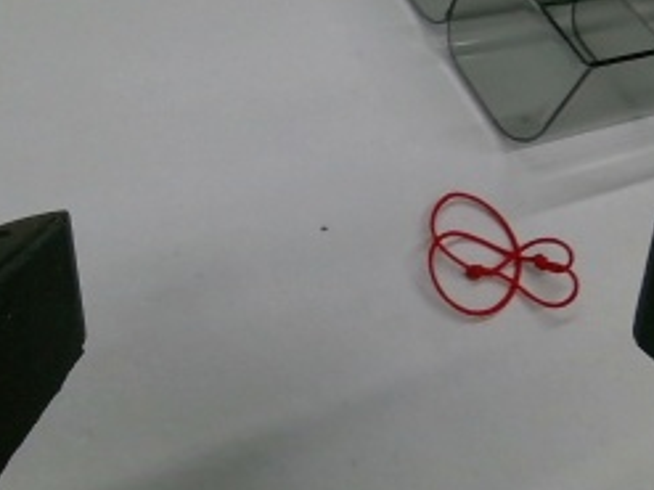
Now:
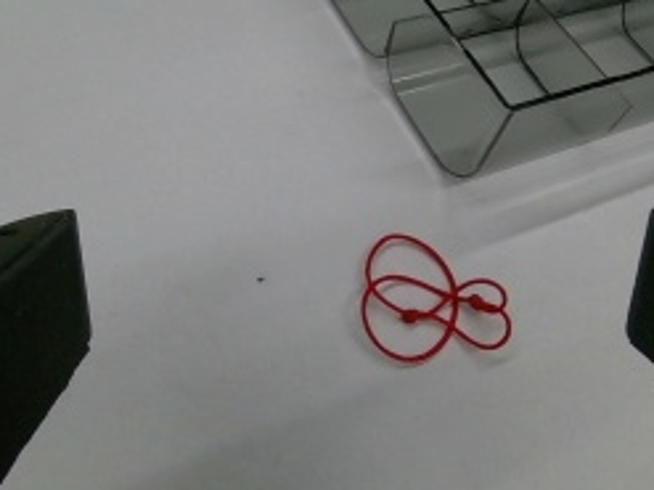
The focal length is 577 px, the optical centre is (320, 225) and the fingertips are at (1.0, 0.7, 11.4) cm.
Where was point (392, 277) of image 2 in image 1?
[456, 233]
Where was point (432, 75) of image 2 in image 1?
[494, 41]
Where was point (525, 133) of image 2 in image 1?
[589, 101]
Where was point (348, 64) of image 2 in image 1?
[404, 29]
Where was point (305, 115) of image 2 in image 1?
[364, 74]
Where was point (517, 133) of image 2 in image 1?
[585, 97]
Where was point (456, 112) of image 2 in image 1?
[519, 78]
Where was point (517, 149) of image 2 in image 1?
[578, 118]
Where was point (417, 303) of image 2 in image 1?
[480, 259]
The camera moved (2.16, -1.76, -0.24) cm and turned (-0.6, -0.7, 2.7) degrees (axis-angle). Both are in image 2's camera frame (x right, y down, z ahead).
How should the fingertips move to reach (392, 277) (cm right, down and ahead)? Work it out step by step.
Match in image 1: (456, 233)
Lens distortion: small
With the camera's turn undone = (456, 233) rotated by (0.6, 0.7, -2.7) degrees = (464, 220)
Parallax in x = 464 − 392 = 72 px
Pixels from centre = 464 − 320 = 144 px
Depth = (focal length × move right − pixels from centre × move ahead) / parallax = (577 × 2.16 − 144 × (-0.24)) / 72 = (1246.32 − (-34.56)) / 72 = 1280.88 / 72 = 17.8 cm
Right of the camera = (x − centre x) × depth / focal length = (392 − 320) × 17.8 / 577 = 2.2 cm
Down from the camera = (y − centre y) × depth / focal length = (277 − 225) × 17.8 / 577 = 1.6 cm
Offset = (right, down, depth) − fingertips = (2.2, 1.6, 17.8) − (1.0, 0.7, 11.4) = (1.2, 0.9, 6.4) cm
Between the fingers? no
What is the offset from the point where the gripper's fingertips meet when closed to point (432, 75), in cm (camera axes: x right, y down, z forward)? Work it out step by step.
Match in image 1: (494, 41)
Lens distortion: small
With the camera's turn undone = (494, 41) rotated by (0.6, 0.7, -2.7) degrees = (493, 25)
Parallax in x = 493 − 432 = 61 px
Pixels from centre = 493 − 320 = 173 px
Depth = (focal length × move right − pixels from centre × move ahead) / parallax = (577 × 2.16 − 173 × (-0.24)) / 61 = (1246.32 − (-41.52)) / 61 = 1287.84 / 61 = 21.1 cm
Right of the camera = (x − centre x) × depth / focal length = (432 − 320) × 21.1 / 577 = 4.1 cm
Down from the camera = (y − centre y) × depth / focal length = (75 − 225) × 21.1 / 577 = -5.5 cm
Offset = (right, down, depth) − fingertips = (4.1, -5.5, 21.1) − (1.0, 0.7, 11.4) = (3.1, -6.2, 9.7) cm
Between the fingers? no
